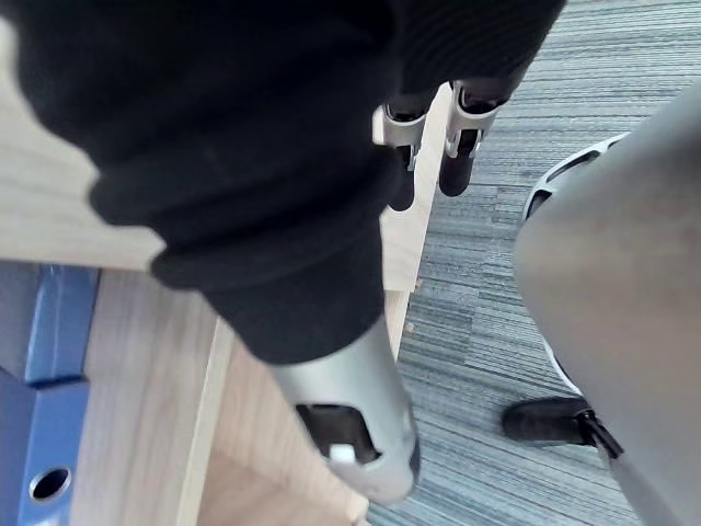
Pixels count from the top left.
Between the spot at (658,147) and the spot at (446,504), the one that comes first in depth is the spot at (658,147).
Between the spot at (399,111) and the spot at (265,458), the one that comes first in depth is the spot at (399,111).
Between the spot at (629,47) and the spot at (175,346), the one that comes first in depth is the spot at (175,346).
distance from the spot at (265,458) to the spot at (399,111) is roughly sixty-six centimetres
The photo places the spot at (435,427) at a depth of fifty-eight centimetres.
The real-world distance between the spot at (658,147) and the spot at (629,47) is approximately fifty-nine centimetres.
